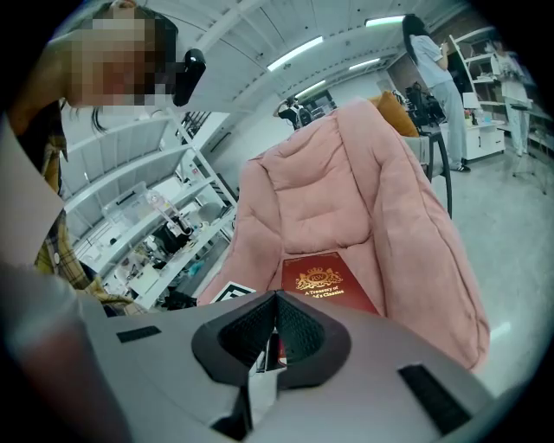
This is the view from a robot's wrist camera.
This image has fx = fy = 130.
The spot at (x=344, y=151) sits 41cm from the camera.
The photo places the spot at (x=190, y=305) at a depth of 91cm.
From the lens, the spot at (x=325, y=309) is about 8cm away.
